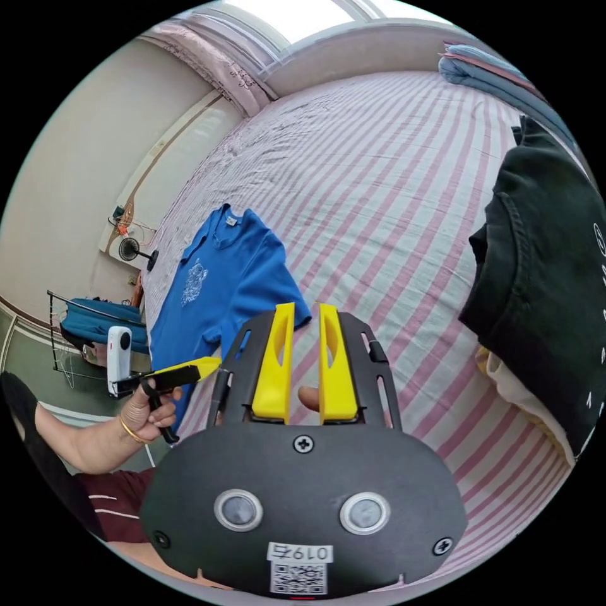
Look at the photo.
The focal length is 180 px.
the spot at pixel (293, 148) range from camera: 0.51 meters
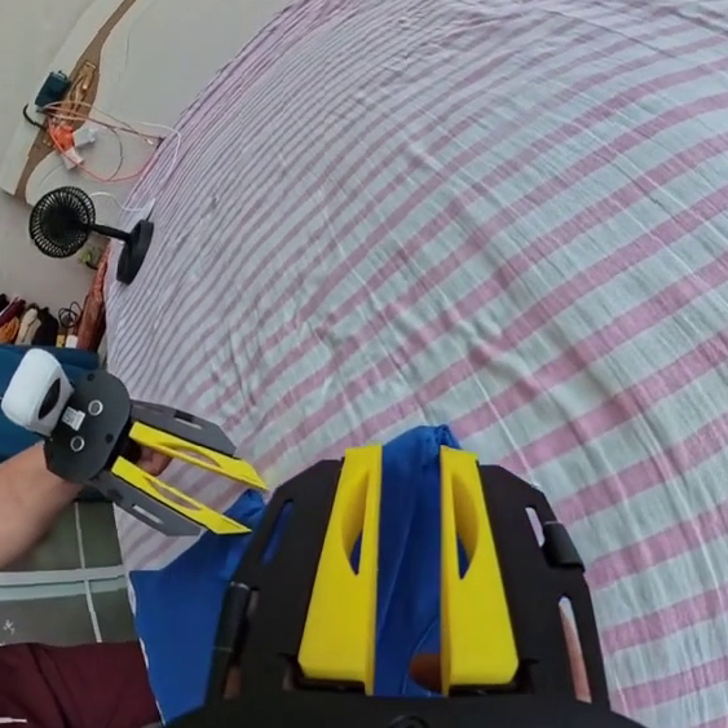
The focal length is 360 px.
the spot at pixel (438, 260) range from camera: 0.32 meters
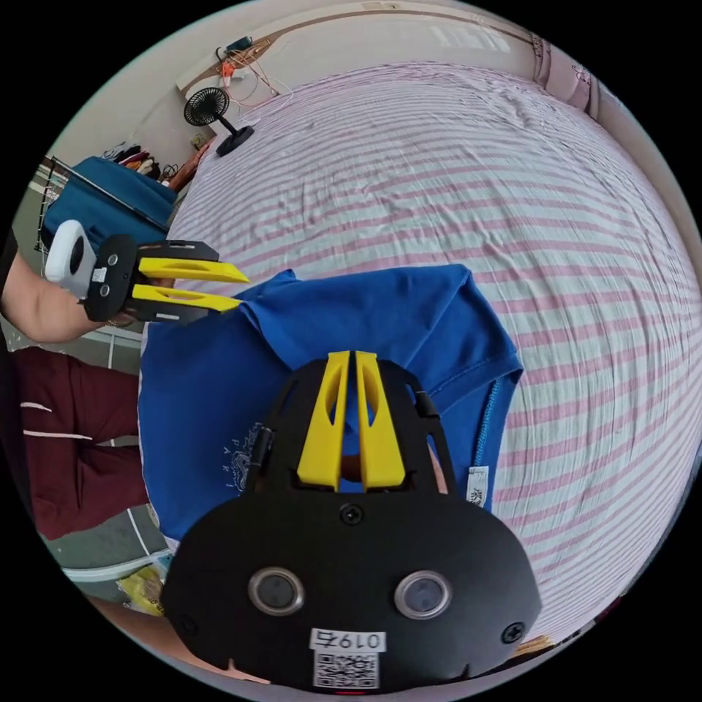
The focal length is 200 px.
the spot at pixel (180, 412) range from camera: 0.33 meters
